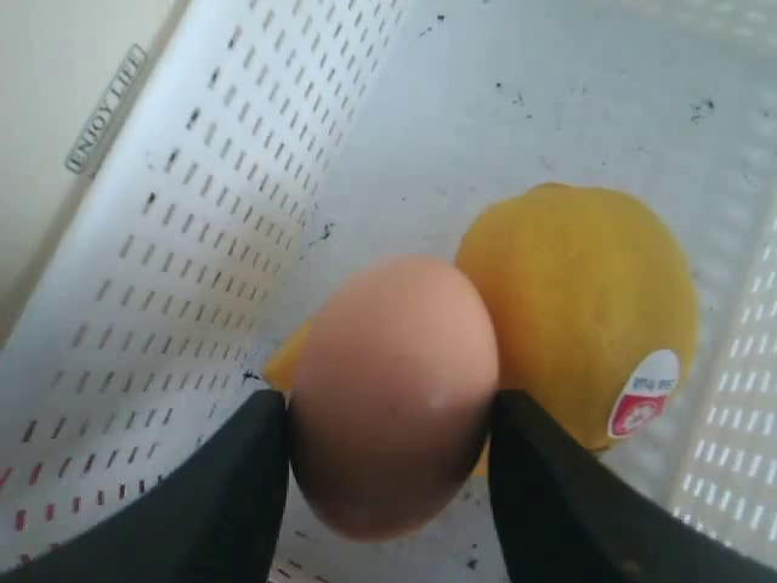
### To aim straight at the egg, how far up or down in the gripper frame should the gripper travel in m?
Approximately 0.021 metres up.

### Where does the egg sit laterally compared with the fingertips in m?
Maybe 0.002 metres to the right.

